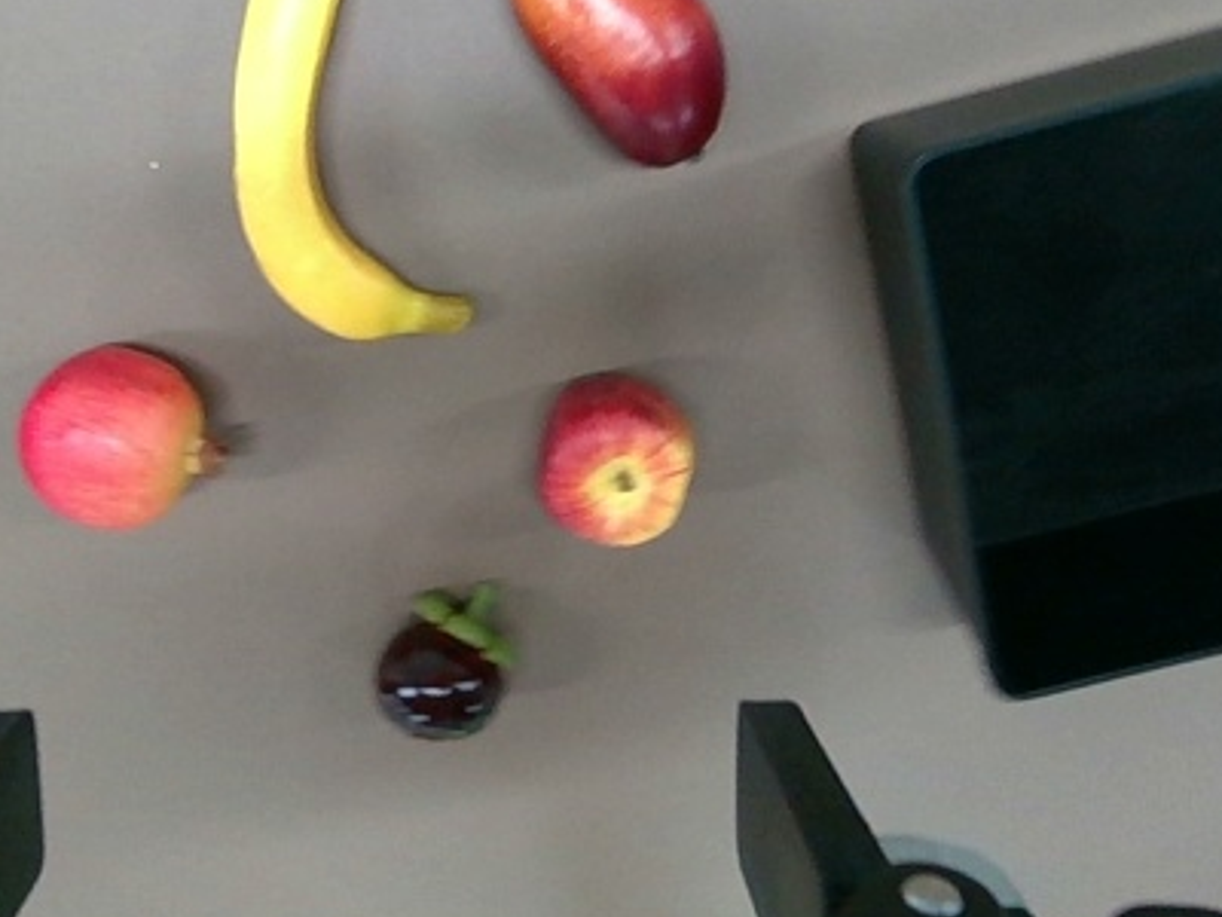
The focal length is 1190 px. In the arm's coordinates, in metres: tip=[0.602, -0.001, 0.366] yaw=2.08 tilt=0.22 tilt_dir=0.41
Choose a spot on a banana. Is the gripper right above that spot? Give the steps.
Banana: pixel (282, 136)
Where the gripper would land: (462, 168)
Gap right in the image ~ -0.072 m
Gap up in the image ~ 0.023 m
Image right, in the arm's axes = (cos(yaw), sin(yaw)) = (cos(2.08), sin(2.08)) = (-0.487, 0.873)
Image up, in the arm's axes = (-sin(yaw), cos(yaw)) = (-0.873, -0.487)
Move = gap right * image right + gap up * image up = -0.072 * (-0.487, 0.873) + 0.023 * (-0.873, -0.487) = (0.015, -0.074) m
Goal = tip + move = (0.602, -0.001) + (0.015, -0.074) = (0.617, -0.075) m
Distance to move = sqrt(0.015**2 + (-0.074)**2) = 0.076 m
Lined up (within 0.02 m)? 0.076 >= 0.02, so no
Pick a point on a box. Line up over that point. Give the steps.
Box: pixel (924, 304)
Where the gripper would land: (462, 168)
Gap right in the image ~ 0.177 m
Gap up in the image ~ -0.038 m
Image right, in the arm's axes = (cos(yaw), sin(yaw)) = (cos(2.08), sin(2.08)) = (-0.487, 0.873)
Image up, in the arm's axes = (-sin(yaw), cos(yaw)) = (-0.873, -0.487)
Move = gap right * image right + gap up * image up = 0.177 * (-0.487, 0.873) + (-0.038) * (-0.873, -0.487) = (-0.053, 0.173) m
Goal = tip + move = (0.602, -0.001) + (-0.053, 0.173) = (0.549, 0.172) m
Distance to move = sqrt((-0.053)**2 + 0.173**2) = 0.181 m
Lined up already (within 0.02 m)? 0.181 >= 0.02, so no
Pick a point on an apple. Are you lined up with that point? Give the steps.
Apple: pixel (621, 453)
Where the gripper would land: (462, 168)
Gap right in the image ~ 0.066 m
Gap up in the image ~ -0.110 m
Image right, in the arm's axes = (cos(yaw), sin(yaw)) = (cos(2.08), sin(2.08)) = (-0.487, 0.873)
Image up, in the arm's axes = (-sin(yaw), cos(yaw)) = (-0.873, -0.487)
Move = gap right * image right + gap up * image up = 0.066 * (-0.487, 0.873) + (-0.110) * (-0.873, -0.487) = (0.064, 0.111) m
Goal = tip + move = (0.602, -0.001) + (0.064, 0.111) = (0.666, 0.110) m
Distance to move = sqrt(0.064**2 + 0.111**2) = 0.128 m
Lined up (within 0.02 m)? 0.128 >= 0.02, so no
